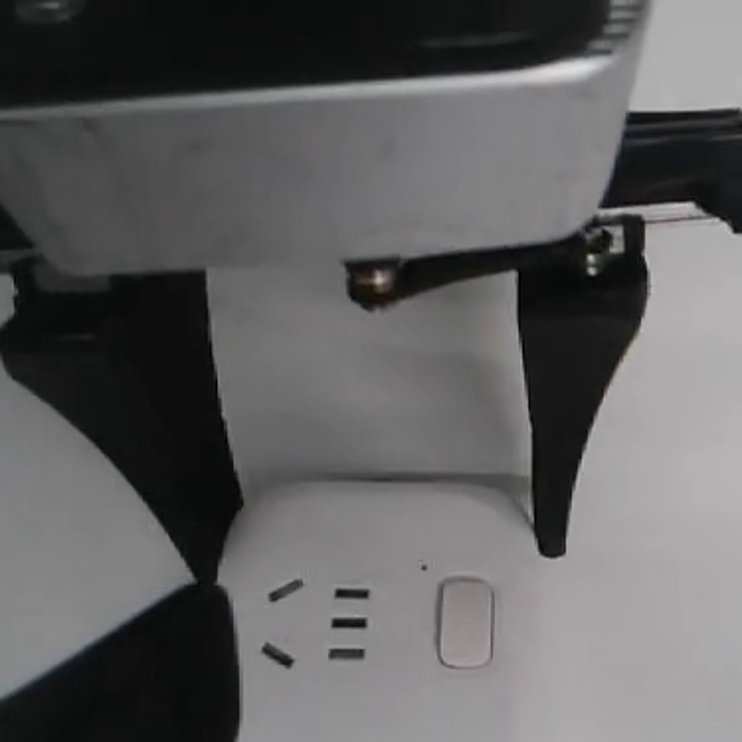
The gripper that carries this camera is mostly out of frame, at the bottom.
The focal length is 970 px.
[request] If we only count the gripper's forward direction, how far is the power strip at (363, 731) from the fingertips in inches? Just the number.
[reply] 2.6
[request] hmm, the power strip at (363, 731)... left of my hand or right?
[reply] left
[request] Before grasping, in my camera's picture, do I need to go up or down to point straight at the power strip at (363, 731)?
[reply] down
